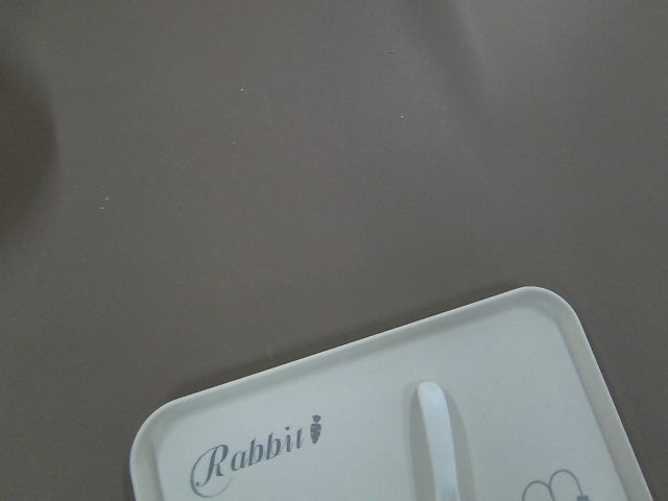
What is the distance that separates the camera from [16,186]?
1.100ft

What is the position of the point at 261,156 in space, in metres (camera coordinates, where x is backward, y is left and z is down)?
(-0.358, 0.054, -0.072)

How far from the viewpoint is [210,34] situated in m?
0.378

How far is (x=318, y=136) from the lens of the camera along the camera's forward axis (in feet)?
1.199

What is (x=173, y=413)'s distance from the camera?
1.001ft

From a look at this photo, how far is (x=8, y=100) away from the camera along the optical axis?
35.0 cm

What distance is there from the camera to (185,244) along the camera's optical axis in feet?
1.104

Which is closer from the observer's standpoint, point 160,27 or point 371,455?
point 371,455

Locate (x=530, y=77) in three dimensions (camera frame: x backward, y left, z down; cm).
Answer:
(-39.5, -16.0, -14.3)

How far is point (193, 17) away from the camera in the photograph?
380 mm

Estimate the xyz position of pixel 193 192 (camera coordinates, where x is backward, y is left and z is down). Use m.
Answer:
(-0.346, 0.100, -0.043)

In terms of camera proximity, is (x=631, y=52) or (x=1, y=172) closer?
(x=1, y=172)

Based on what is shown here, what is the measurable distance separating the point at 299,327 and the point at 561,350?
0.185 meters

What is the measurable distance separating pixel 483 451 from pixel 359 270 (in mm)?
145

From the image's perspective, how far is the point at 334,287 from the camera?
340mm

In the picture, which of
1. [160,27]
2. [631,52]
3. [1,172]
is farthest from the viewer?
[631,52]

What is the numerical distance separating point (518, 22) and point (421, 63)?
0.317 ft

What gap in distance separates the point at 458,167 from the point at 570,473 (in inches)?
8.90

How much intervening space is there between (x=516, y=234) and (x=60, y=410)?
1.091 feet

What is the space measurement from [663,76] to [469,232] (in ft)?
0.751

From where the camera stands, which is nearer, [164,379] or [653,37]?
[164,379]

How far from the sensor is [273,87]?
1.220 ft

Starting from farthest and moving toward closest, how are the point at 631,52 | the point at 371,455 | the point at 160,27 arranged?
the point at 631,52 > the point at 160,27 > the point at 371,455
